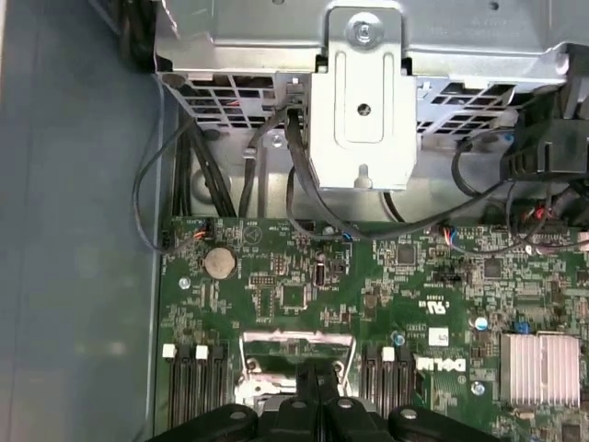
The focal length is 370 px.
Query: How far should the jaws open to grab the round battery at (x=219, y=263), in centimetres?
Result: 2.1 cm.
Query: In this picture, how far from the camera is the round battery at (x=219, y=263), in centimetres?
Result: 23.7 cm.
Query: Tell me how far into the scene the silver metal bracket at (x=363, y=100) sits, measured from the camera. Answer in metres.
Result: 0.165 m.
